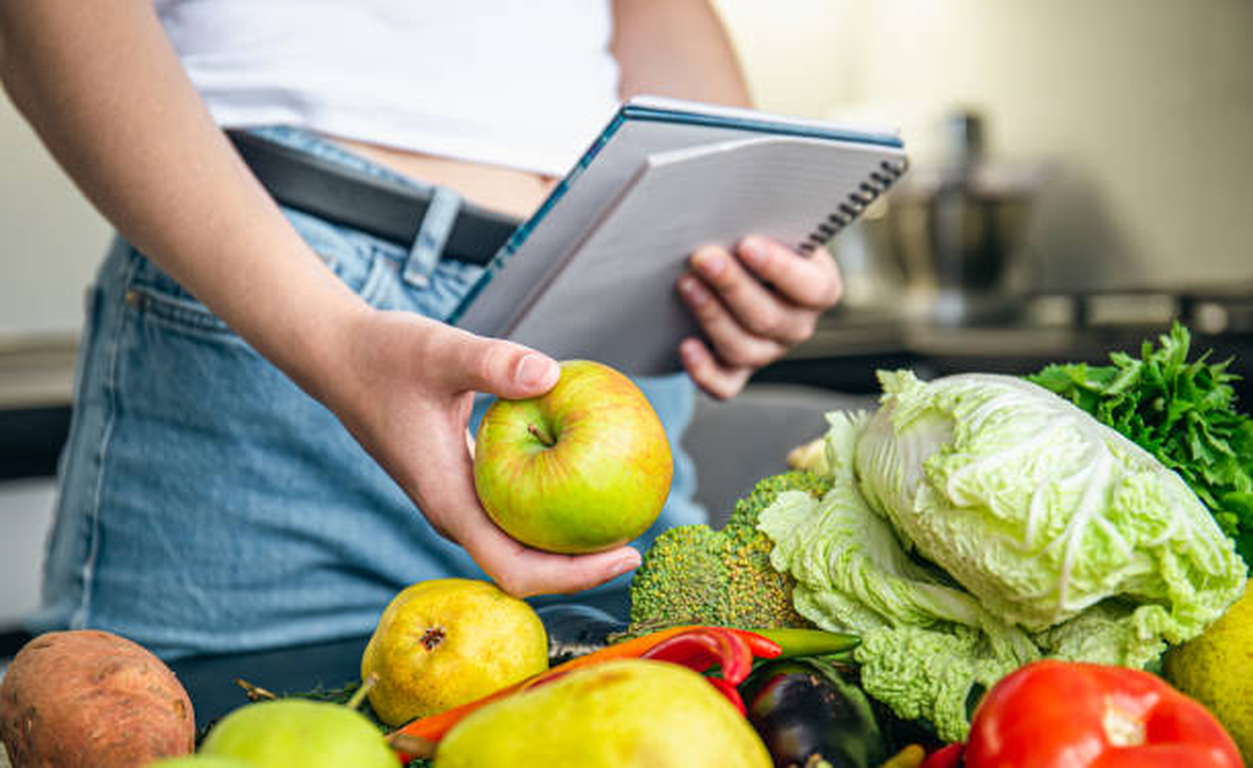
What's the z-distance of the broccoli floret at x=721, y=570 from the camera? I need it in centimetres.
Roughly 60.0cm.

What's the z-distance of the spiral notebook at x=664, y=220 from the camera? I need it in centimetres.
Roughly 68.0cm.

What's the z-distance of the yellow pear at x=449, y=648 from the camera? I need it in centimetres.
Roughly 56.7cm.

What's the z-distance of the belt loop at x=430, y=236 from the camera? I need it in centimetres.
Roughly 76.5cm.

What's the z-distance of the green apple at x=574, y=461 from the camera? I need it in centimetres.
Roughly 56.3cm.

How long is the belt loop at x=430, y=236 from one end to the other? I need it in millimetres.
Roughly 54mm.

